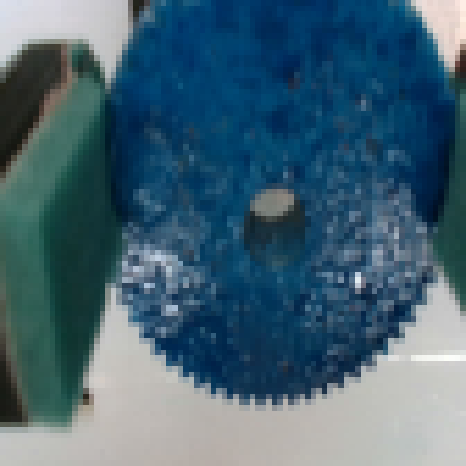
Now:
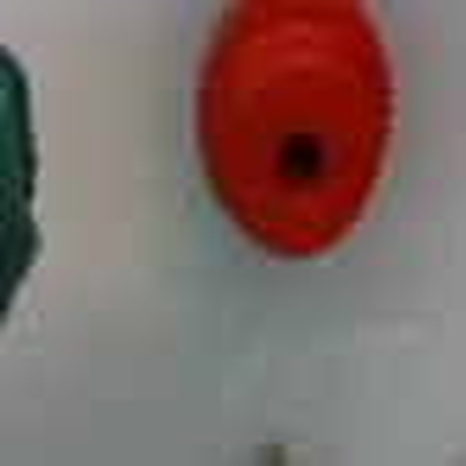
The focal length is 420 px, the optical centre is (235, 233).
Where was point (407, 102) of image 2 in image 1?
out of view
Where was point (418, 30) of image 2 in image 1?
out of view
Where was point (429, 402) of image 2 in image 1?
out of view
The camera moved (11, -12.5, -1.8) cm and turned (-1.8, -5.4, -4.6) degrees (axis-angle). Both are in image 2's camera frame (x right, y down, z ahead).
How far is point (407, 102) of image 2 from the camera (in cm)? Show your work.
In image 1: out of view, so can't triangulate
Estimated depth ~ 26.5 cm
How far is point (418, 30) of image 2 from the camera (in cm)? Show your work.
In image 1: out of view, so can't triangulate
Estimated depth ~ 24.6 cm
